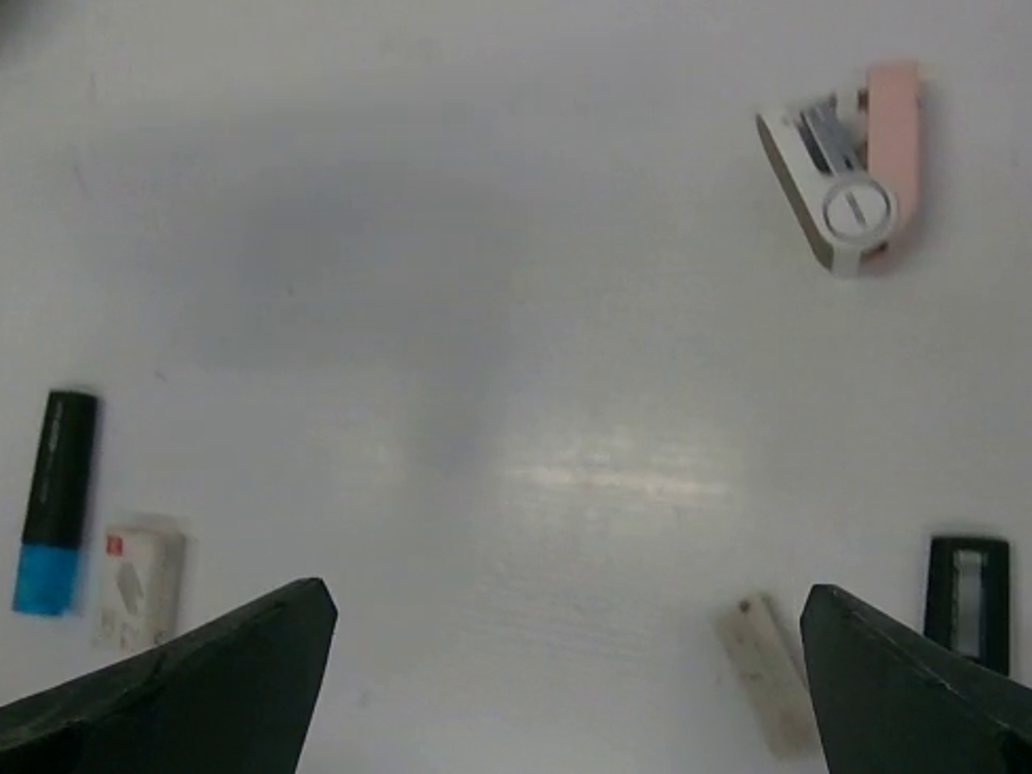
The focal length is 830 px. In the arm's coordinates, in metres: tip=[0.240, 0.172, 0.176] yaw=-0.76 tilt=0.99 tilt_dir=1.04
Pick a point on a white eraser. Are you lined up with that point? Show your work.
White eraser: at (142, 555)
Going straight down, the gripper lands at: (724, 586)
Gap right in the picture ≈ -0.249 m
Gap up in the picture ≈ 0.011 m
Picture right, in the arm's axes = (cos(yaw), sin(yaw)) = (cos(-0.76), sin(-0.76)) = (0.725, -0.689)
Picture up, in the arm's axes = (-sin(yaw), cos(yaw)) = (0.689, 0.725)
Move = gap right × picture right + gap up × picture up = -0.249 × (0.725, -0.689) + 0.011 × (0.689, 0.725) = (-0.173, 0.180) m
New position = tip + move = (0.240, 0.172) + (-0.173, 0.180) = (0.067, 0.352) m
Distance to move = √((-0.173)² + 0.180²) = 0.250 m
Lined up (within 0.02 m)? 0.250 ≥ 0.02, so no
